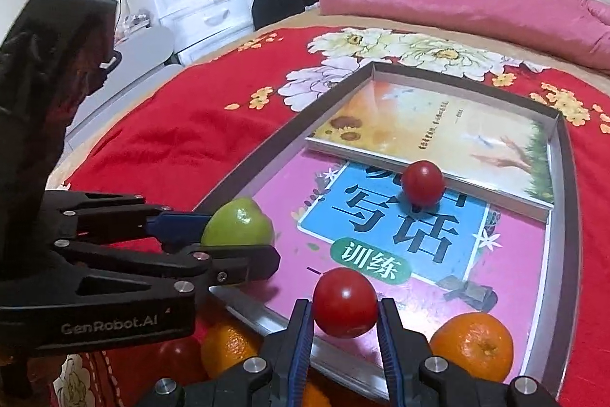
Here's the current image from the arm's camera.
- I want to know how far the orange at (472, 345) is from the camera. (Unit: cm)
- Approx. 10.9 cm.
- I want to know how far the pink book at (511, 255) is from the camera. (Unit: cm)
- Approx. 17.1 cm.
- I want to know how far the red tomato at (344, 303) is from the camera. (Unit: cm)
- Approx. 10.8 cm.
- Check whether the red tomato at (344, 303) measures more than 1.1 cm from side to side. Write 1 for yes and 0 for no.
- 1
